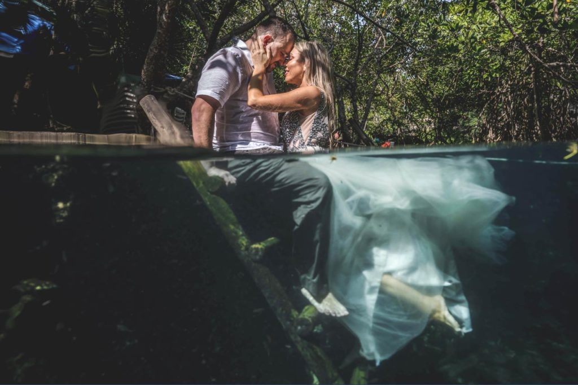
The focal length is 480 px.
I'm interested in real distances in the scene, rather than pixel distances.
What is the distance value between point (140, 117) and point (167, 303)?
3.94 meters

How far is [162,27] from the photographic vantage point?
4.97 m

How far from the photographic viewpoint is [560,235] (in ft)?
7.39

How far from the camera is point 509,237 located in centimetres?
213

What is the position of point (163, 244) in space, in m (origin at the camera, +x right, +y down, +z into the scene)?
(-0.44, 0.19, 1.71)

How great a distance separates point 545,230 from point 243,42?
1.97 metres

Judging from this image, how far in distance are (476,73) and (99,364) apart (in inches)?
288

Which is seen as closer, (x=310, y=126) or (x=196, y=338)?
(x=196, y=338)

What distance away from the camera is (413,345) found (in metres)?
1.90

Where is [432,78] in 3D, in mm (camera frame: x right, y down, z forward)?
(2589, -2068, 8711)

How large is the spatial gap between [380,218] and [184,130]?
1.10m

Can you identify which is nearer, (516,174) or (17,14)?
(516,174)

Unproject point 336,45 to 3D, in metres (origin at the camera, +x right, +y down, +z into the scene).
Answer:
(0.98, -3.03, 9.92)

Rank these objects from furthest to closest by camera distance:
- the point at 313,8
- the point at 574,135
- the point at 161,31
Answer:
1. the point at 313,8
2. the point at 574,135
3. the point at 161,31

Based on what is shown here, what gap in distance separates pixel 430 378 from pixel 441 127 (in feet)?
24.8

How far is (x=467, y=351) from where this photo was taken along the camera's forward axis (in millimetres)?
1968

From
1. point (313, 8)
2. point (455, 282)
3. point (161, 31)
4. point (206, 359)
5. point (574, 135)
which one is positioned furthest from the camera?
point (313, 8)

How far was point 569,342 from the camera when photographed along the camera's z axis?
220cm

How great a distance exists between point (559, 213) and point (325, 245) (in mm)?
1212

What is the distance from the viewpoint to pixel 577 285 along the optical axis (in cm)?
227

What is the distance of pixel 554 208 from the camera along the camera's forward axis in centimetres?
226

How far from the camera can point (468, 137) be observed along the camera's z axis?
8.62 meters

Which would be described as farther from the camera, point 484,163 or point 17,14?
point 17,14
